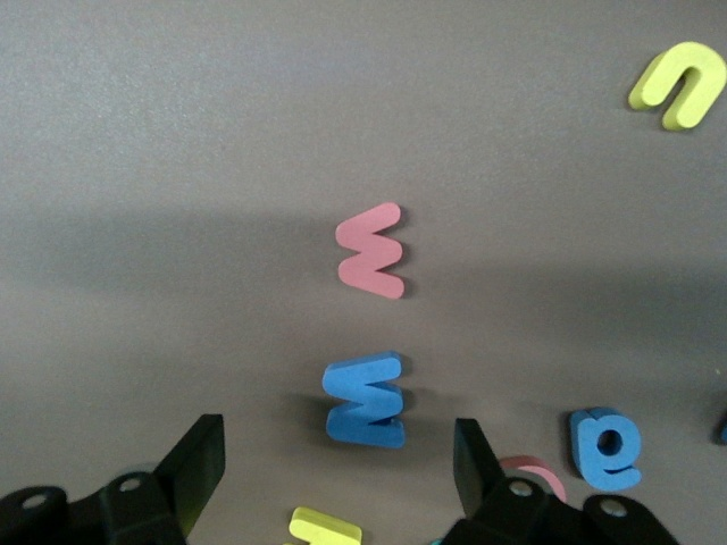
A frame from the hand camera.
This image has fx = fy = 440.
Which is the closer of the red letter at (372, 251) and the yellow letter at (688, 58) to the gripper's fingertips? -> the red letter
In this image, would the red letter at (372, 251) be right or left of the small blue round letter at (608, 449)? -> left
